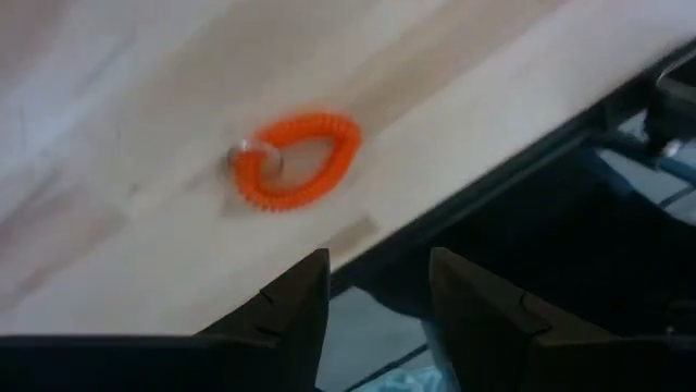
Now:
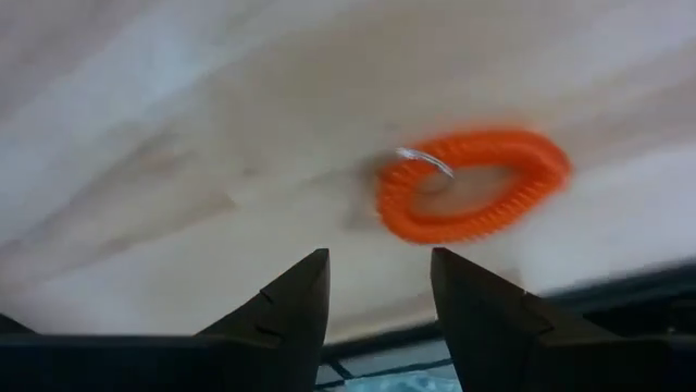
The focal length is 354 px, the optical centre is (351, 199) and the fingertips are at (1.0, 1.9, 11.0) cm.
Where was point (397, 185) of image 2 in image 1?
[248, 172]
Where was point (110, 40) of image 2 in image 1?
out of view
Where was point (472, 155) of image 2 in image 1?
[290, 137]
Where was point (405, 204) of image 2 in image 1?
[259, 184]
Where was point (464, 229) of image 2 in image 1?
[310, 192]
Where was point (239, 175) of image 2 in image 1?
[126, 193]
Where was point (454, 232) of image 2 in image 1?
[304, 197]
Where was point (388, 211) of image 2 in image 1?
[250, 193]
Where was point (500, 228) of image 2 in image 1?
[334, 185]
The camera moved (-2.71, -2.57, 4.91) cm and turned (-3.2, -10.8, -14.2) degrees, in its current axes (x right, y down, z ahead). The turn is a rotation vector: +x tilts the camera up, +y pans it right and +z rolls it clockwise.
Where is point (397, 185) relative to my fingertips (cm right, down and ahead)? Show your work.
Match in image 1: (248, 172)
Lens distortion: small
With the camera's turn undone = (248, 172) rotated by (3.2, 10.8, 14.2) degrees = (328, 138)
Parallax in x = 328 - 397 = -69 px
Pixels from centre = 328 - 351 = -23 px
Depth = (focal length · move right - pixels from centre · move ahead) / parallax = (354 · (-2.71) - (-23) · 4.91) / (-69) = (-959.34 - (-112.93)) / (-69) = -846.41 / (-69) = 12.3 cm
Right of the camera = (x - centre x) · depth / focal length = (397 - 351) · 12.3 / 354 = 1.6 cm
Down from the camera = (y - centre y) · depth / focal length = (185 - 199) · 12.3 / 354 = -0.5 cm
Offset = (right, down, depth) - fingertips = (1.6, -0.5, 12.3) - (1.0, 1.9, 11.0) = (0.6, -2.4, 1.3) cm
Would the fingertips close on that exact spot? no
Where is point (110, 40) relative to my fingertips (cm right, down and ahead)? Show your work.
Match in image 1: out of view, so can't triangulate
Depth by eye ≈ 9.6 cm
Right of the camera = (x - centre x) · depth / focal length = (110 - 351) · 9.6 / 354 = -6.5 cm
Down from the camera = (y - centre y) · depth / focal length = (40 - 199) · 9.6 / 354 = -4.3 cm
Offset = (right, down, depth) - fingertips = (-6.5, -4.3, 9.6) - (1.0, 1.9, 11.0) = (-7.5, -6.2, -1.4) cm
Would the fingertips close on that exact spot? no
